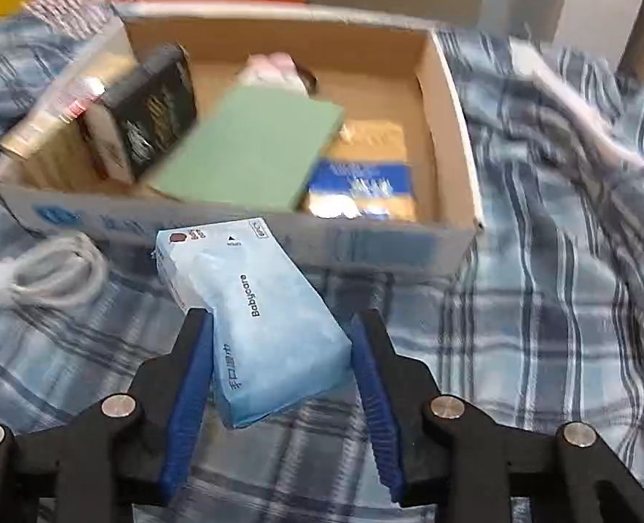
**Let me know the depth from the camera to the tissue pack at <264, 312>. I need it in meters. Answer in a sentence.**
The tissue pack at <264, 312> appears at a camera distance of 0.124 m.

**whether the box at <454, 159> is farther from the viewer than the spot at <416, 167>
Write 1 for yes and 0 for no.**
0

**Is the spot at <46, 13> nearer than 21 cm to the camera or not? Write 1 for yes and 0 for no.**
0

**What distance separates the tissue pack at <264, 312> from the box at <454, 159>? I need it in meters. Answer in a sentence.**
The vector from the tissue pack at <264, 312> to the box at <454, 159> has a length of 0.142 m.

